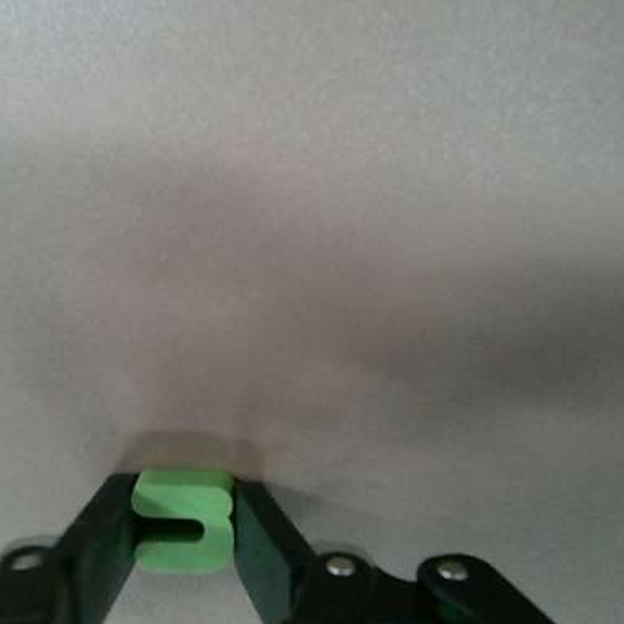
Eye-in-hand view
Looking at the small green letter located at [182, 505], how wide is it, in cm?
2.0 cm.
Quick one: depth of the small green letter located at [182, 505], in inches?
5.7 in.
